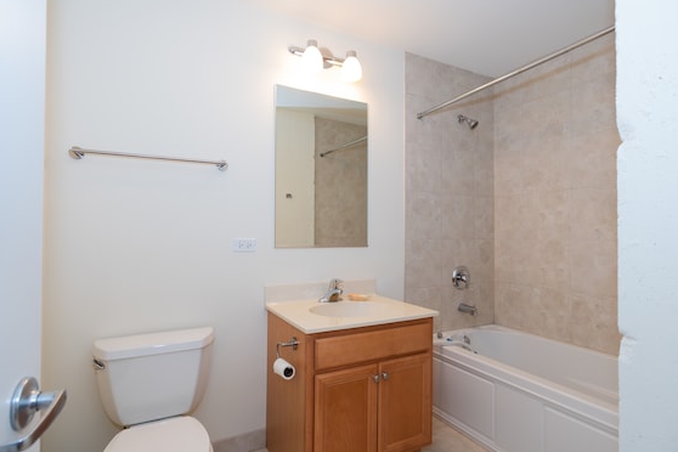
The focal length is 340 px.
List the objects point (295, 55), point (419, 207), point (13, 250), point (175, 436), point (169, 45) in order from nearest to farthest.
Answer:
point (13, 250), point (175, 436), point (169, 45), point (295, 55), point (419, 207)

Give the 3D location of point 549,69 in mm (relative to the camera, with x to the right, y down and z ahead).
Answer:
(1580, -1171, 2564)

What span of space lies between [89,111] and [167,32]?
575 millimetres

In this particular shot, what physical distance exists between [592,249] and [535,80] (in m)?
1.35

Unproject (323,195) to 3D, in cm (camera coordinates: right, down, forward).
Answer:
(-10, -20, 221)

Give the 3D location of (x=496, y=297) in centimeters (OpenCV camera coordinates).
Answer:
(135, 61, 293)

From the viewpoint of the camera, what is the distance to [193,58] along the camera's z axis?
183cm

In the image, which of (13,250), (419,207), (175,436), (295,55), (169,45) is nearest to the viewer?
(13,250)

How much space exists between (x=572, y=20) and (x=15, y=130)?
2.76m

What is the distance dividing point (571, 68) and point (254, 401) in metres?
3.06

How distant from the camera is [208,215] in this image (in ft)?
6.07

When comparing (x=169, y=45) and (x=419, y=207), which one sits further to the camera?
(x=419, y=207)

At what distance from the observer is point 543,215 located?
2.60 m

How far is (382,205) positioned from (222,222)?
1.09 meters

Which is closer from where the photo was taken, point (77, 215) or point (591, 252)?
point (77, 215)

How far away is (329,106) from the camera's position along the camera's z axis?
2232mm

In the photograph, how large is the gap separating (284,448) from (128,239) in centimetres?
131

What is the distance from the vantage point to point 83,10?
1.60 m

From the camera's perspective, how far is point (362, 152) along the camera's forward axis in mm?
2347

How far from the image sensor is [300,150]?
7.01 ft

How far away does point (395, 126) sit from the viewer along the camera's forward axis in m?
2.47

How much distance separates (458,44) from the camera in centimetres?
241
